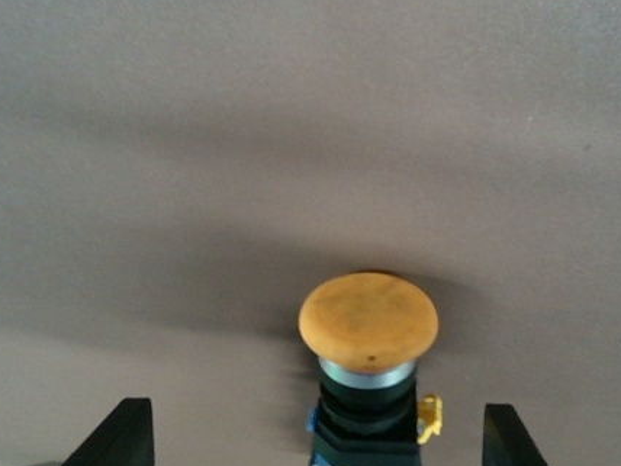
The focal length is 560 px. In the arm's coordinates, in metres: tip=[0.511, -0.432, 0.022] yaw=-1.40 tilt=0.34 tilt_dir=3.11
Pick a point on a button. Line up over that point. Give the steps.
Button: at (367, 398)
Going straight down, the gripper lands at: (320, 426)
Gap right in the picture ≈ 0.015 m
Gap up in the picture ≈ 0.016 m
Picture right, in the arm's axes = (cos(yaw), sin(yaw)) = (cos(-1.40), sin(-1.40)) = (0.170, -0.985)
Picture up, in the arm's axes = (-sin(yaw), cos(yaw)) = (0.985, 0.170)
Move = gap right × picture right + gap up × picture up = 0.015 × (0.170, -0.985) + 0.016 × (0.985, 0.170) = (0.018, -0.012) m
Target = tip + move = (0.511, -0.432) + (0.018, -0.012) = (0.529, -0.444) m
Distance to move = √(0.018² + (-0.012)²) = 0.022 m
Already lined up (within 0.02 m)? 0.022 ≥ 0.02, so no
